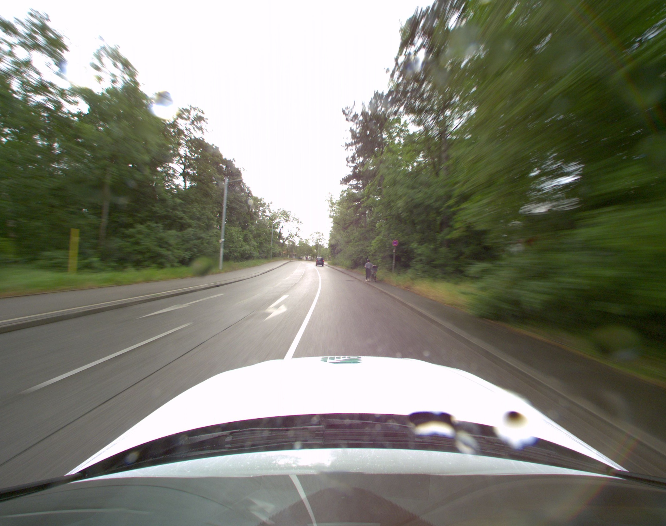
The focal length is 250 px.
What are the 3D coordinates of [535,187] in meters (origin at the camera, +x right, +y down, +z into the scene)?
(4.70, -1.74, 5.92)

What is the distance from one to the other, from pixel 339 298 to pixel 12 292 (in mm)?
10465

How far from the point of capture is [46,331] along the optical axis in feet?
17.4

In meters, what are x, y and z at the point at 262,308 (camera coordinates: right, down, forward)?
(-2.52, 1.55, 8.40)

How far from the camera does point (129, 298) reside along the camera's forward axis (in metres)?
8.54

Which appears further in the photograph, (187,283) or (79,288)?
(187,283)

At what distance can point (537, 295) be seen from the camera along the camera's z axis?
16.3 ft

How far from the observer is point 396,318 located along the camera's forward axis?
667cm

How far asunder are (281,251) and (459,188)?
2791 inches

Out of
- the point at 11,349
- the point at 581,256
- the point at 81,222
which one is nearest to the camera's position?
the point at 581,256

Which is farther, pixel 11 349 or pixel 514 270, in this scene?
pixel 514 270

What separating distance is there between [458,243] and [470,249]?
1715 mm

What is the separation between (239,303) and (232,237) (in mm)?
28187

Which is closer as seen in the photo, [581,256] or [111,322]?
[581,256]

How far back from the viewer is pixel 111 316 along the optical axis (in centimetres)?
665

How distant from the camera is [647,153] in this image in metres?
3.33

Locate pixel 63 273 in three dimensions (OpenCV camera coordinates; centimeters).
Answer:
(-1202, 53, 1093)

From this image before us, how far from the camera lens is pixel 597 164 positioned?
12.2 feet

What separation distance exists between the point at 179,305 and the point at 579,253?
33.9 feet

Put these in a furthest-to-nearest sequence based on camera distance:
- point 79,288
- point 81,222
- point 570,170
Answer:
point 81,222, point 79,288, point 570,170

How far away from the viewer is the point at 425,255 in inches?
531

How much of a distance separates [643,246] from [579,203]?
240 cm

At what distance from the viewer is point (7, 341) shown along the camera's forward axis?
15.1ft
